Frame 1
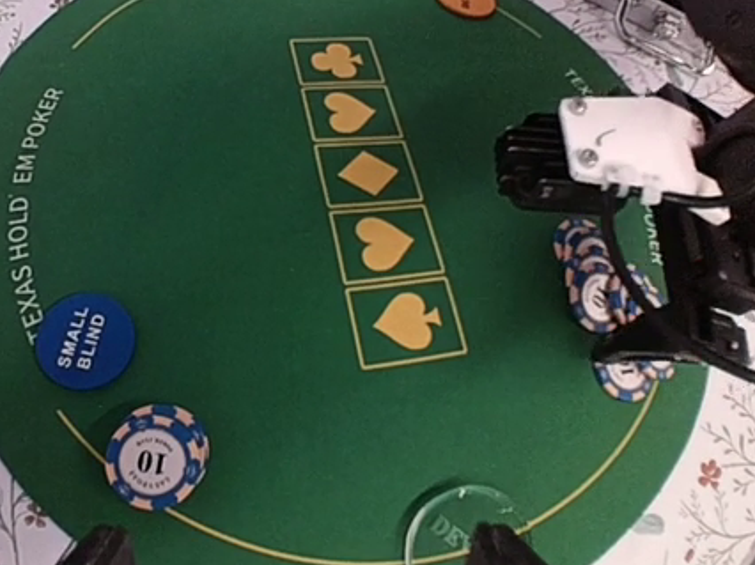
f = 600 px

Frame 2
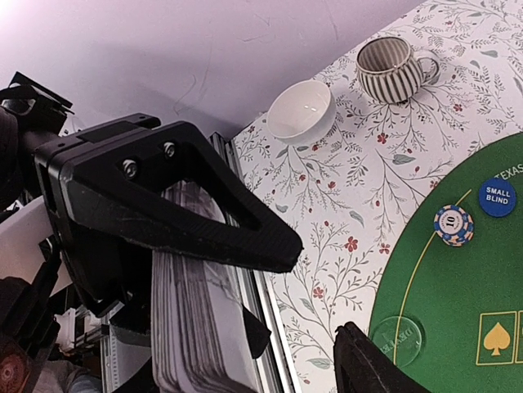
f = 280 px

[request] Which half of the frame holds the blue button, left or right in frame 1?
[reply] left
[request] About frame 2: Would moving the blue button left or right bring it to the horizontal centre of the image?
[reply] left
